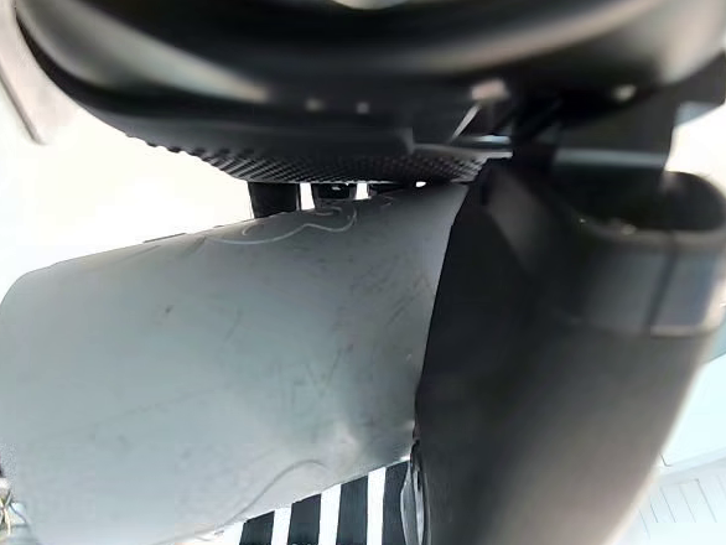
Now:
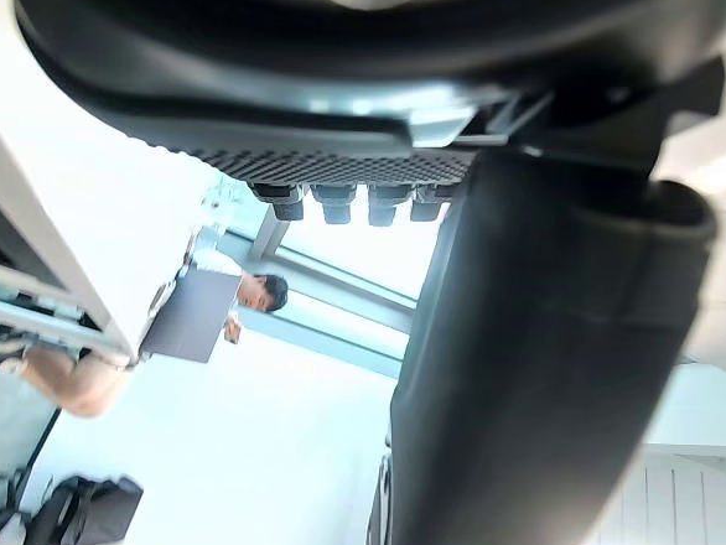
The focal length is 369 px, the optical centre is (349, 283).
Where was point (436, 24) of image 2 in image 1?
on the gripper
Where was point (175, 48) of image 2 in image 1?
on the gripper
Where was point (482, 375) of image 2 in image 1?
on the gripper
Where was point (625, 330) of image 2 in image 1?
on the gripper
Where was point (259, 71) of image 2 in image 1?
on the gripper
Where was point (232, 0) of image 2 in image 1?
on the gripper
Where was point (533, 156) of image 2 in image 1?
on the gripper
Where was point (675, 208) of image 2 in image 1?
on the gripper
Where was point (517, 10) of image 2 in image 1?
on the gripper
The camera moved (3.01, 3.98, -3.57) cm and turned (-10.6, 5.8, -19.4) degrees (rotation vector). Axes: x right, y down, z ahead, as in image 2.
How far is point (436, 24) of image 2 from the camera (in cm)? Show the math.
Match in image 1: it moves with the camera, so can't triangulate
Depth ≈ 4.0 cm
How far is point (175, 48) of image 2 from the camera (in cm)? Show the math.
Match in image 1: it moves with the camera, so can't triangulate
Depth ≈ 4.4 cm
